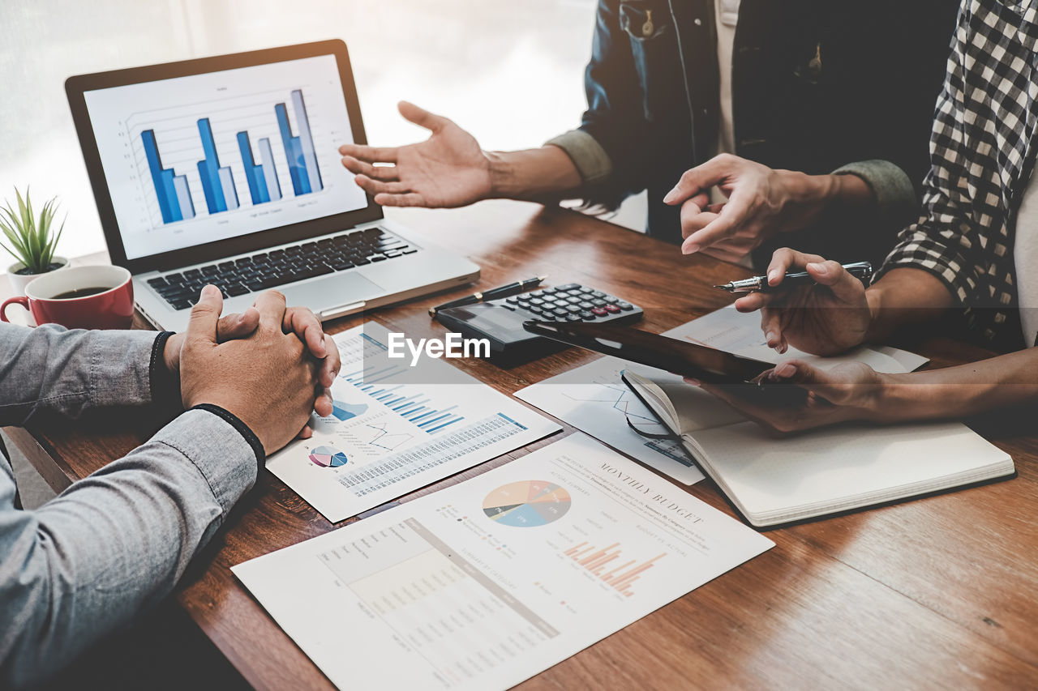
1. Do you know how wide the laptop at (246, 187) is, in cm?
around 31.2 cm
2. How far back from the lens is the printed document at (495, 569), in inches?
around 26.8 in
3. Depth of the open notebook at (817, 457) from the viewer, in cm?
around 77.2 cm
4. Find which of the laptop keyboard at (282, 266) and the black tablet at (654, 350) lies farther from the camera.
the laptop keyboard
